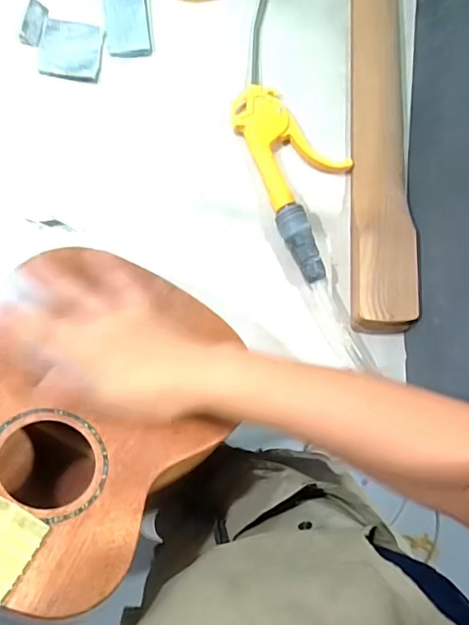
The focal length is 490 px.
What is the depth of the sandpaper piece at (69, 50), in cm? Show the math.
Edge pixels: (37, 45), (102, 56)
True size ≈ 6.5 cm
Apparent size = √((102 - 37)² + (56 - 45)²) = 66 px
Distance from the camera = focal length · true size / apparent size = 490 · 6.5 / 66 = 48.3 cm
